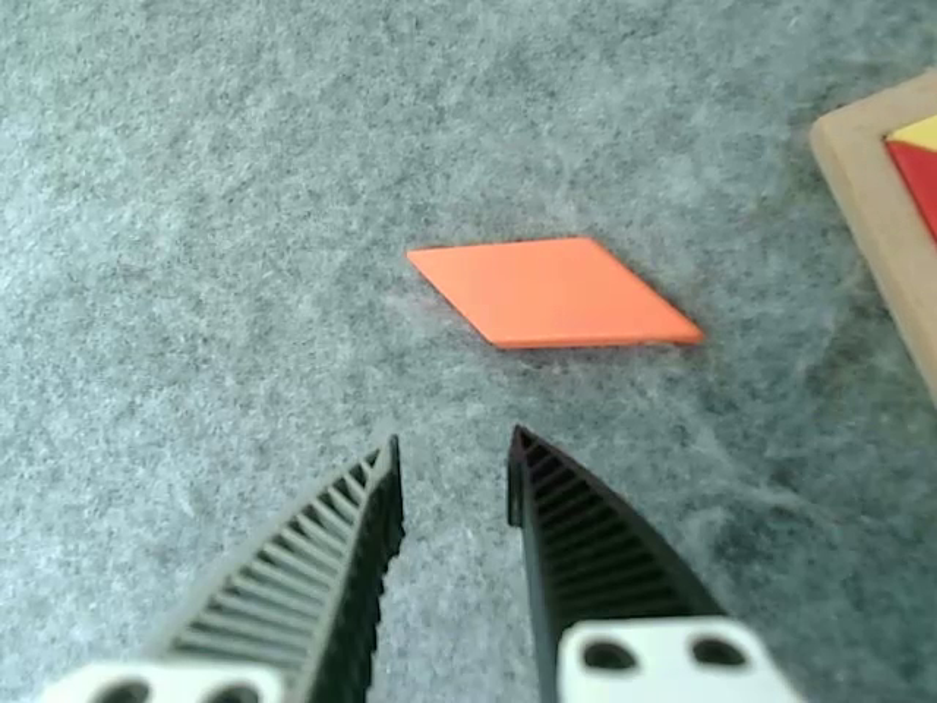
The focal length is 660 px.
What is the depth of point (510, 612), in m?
0.148
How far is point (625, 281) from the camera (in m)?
0.145
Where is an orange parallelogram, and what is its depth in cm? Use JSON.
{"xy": [555, 293], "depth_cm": 14.9}
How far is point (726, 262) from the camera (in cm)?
14.7
